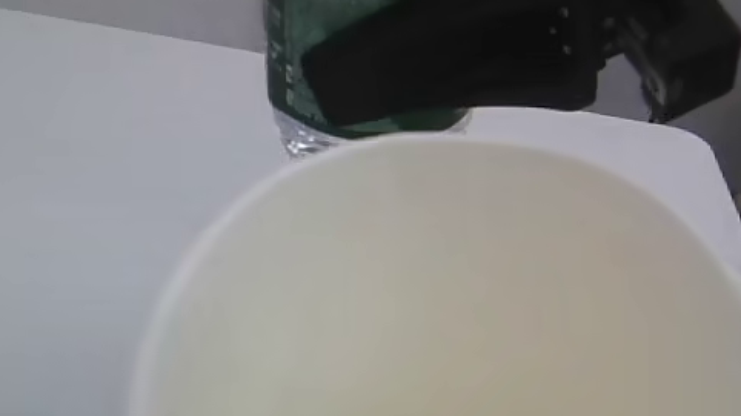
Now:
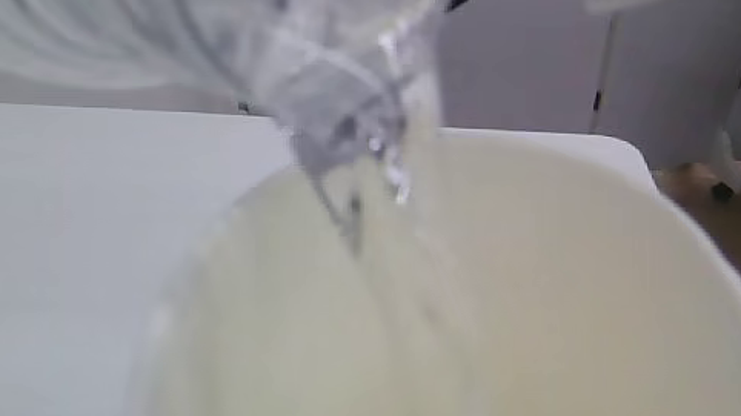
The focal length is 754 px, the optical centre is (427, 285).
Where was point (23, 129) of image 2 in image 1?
[128, 55]
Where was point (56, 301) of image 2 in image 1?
[157, 208]
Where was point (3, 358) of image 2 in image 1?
[109, 249]
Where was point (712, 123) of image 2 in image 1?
out of view
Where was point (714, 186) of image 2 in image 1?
out of view
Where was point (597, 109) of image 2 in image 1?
hidden
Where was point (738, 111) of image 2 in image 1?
out of view
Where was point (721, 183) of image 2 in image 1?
out of view
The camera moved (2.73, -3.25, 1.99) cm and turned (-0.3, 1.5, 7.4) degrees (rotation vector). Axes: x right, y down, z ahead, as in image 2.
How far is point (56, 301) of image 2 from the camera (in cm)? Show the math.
Same point in image 1: (157, 208)
Lens distortion: small
Without the rotation = (157, 208) rotated by (0.3, -1.5, -7.4) degrees = (126, 240)
Shift in x = 126 - 56 = 70 px
Pixels from centre = 126 - 427 = -301 px
Depth = (focal length * move right - pixels from centre * move ahead) / shift = (754 * 2.73 - (-301) * 1.99) / 70 = (2058.42 - (-598.99)) / 70 = 2657.41 / 70 = 38.0 cm
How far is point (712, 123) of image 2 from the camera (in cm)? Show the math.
Same point in image 1: out of view, so can't triangulate
Depth by eye: about 183.6 cm
